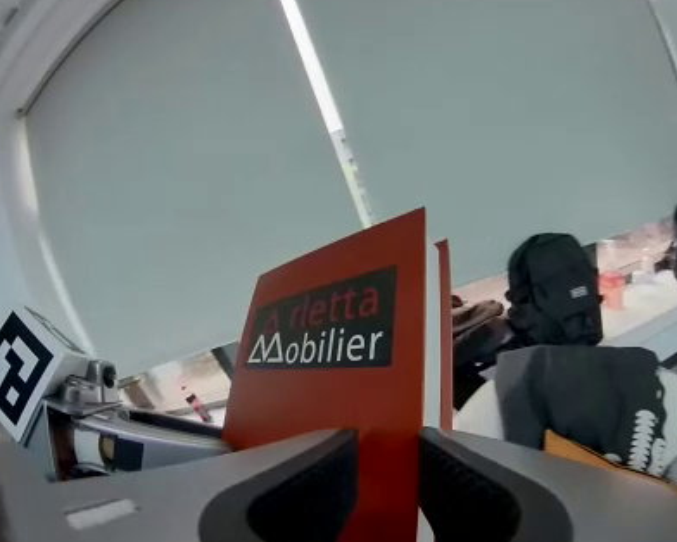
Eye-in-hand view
Q1. Can the camera see the backpack right now? Answer in JSON.
A1. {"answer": true}

